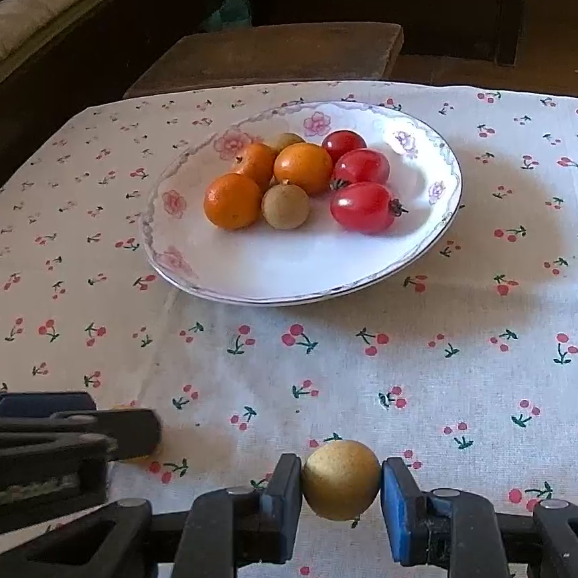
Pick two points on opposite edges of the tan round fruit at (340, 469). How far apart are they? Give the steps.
True size ≈ 2.4 cm
Edge pixels: (340, 440), (340, 521)
Apparent size = 521 - 440 = 81 px
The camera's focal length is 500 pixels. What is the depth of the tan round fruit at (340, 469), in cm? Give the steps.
Depth = focal length * true size / apparent size = 500 * 2.4 / 81 = 14.8 cm
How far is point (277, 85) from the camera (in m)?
0.402
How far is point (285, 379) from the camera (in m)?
0.239
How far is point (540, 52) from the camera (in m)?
0.876
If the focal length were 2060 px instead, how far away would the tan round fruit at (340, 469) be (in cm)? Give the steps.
Depth = focal length * true size / apparent size = 2060 * 2.4 / 81 = 61.0 cm
